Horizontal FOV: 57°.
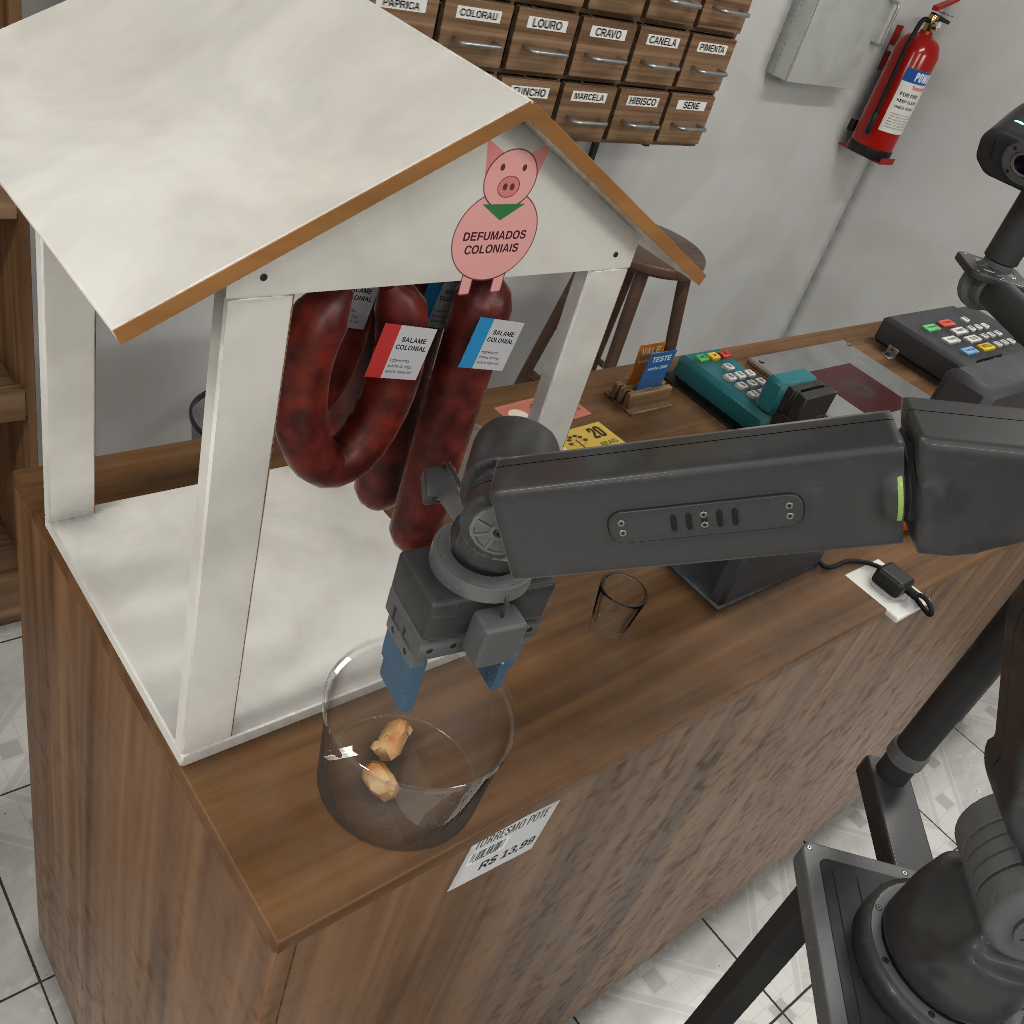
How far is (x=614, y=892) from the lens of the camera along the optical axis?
118.3 cm

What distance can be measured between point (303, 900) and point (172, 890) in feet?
0.690

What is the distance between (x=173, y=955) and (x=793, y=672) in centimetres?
68.8

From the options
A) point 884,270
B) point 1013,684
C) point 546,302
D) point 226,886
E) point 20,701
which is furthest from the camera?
point 884,270

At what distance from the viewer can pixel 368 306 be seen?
2.239 ft

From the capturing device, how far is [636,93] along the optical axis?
2216 millimetres

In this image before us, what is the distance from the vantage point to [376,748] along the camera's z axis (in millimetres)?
763

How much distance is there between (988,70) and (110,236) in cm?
344.3

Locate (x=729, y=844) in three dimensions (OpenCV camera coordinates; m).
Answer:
(0.340, 0.519, 1.476)

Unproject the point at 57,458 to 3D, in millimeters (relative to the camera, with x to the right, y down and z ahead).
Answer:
(-397, -47, 825)

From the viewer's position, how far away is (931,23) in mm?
3002

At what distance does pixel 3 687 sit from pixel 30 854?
0.364 m

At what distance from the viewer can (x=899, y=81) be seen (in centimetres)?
306.2

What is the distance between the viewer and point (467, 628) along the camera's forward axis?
620mm

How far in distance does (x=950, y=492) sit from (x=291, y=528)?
646mm

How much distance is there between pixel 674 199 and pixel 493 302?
2.468m

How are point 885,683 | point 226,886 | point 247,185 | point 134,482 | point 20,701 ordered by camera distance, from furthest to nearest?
1. point 20,701
2. point 885,683
3. point 134,482
4. point 226,886
5. point 247,185

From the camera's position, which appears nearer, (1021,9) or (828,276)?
(1021,9)

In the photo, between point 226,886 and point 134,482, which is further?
point 134,482

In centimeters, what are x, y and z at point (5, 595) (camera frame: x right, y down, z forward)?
(-98.4, 16.2, 183.5)

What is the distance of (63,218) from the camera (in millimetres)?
494

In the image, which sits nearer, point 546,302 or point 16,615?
point 16,615

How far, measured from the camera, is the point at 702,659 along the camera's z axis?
38.49 inches
